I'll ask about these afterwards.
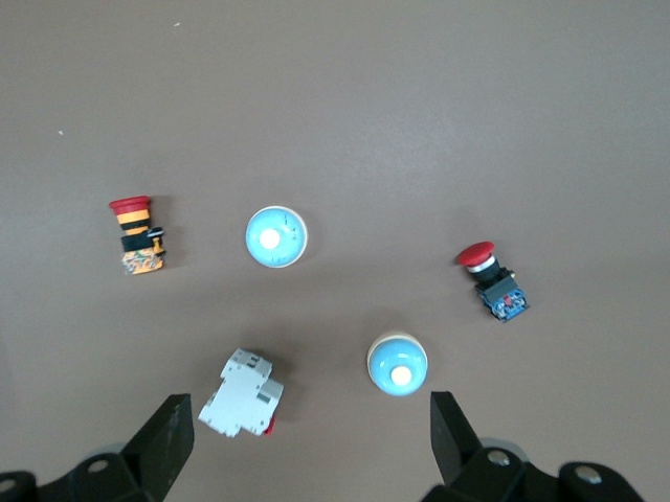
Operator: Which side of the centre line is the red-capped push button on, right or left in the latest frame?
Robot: right
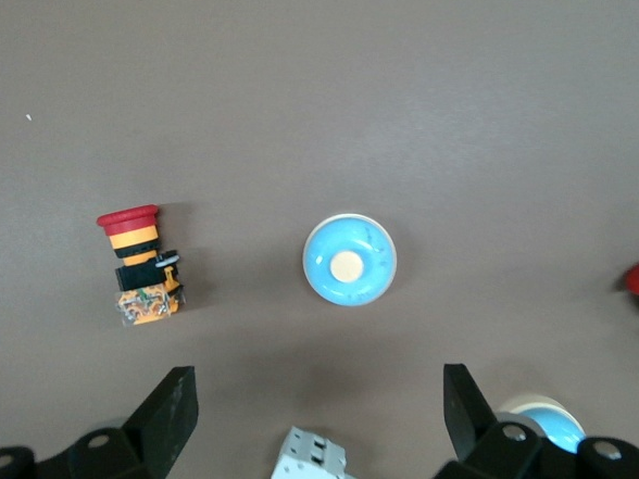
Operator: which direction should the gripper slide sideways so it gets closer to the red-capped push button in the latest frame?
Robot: left
